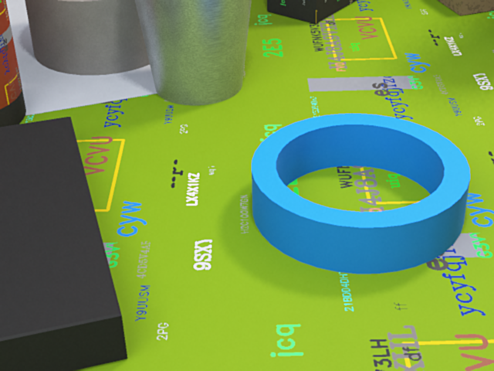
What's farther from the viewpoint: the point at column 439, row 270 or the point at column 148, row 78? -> The point at column 148, row 78
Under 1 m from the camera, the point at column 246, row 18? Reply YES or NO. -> YES
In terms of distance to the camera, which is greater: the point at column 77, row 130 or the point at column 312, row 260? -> The point at column 77, row 130
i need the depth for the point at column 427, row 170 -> About 0.406 m
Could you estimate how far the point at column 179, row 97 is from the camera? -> About 0.490 m
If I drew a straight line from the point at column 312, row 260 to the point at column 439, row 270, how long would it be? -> About 0.053 m
